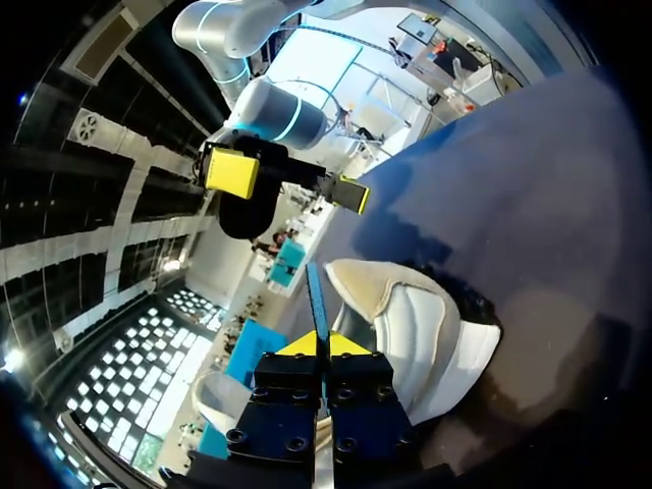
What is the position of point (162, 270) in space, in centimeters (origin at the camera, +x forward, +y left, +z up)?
(575.1, 543.6, -69.9)

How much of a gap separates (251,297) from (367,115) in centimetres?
558.8

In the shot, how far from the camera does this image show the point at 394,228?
13.28 inches

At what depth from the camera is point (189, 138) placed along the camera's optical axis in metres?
4.21

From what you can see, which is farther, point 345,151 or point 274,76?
point 345,151

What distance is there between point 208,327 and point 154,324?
190.3 centimetres

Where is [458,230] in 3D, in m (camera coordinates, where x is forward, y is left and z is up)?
(0.192, -0.140, 0.020)

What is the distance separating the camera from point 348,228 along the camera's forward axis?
23.41 inches

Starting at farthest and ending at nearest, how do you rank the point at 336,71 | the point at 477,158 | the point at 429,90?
1. the point at 429,90
2. the point at 336,71
3. the point at 477,158

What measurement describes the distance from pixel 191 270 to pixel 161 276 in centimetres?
115.2

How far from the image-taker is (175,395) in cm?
379.4

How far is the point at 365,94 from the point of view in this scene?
2.55m

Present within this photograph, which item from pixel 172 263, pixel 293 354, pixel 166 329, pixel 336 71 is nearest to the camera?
pixel 293 354

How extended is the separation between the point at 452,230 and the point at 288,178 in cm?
18.4

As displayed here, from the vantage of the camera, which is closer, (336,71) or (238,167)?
(238,167)

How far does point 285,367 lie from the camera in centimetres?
7.5

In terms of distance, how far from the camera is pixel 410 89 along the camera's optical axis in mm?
2355

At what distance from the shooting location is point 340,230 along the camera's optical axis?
0.67 m

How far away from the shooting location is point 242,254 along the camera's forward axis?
6378 millimetres

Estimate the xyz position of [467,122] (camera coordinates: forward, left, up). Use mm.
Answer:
(238, -223, 198)

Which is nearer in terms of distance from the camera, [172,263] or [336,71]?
[336,71]

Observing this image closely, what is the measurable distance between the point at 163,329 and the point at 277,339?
6.96 metres

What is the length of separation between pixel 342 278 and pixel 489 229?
0.485 feet
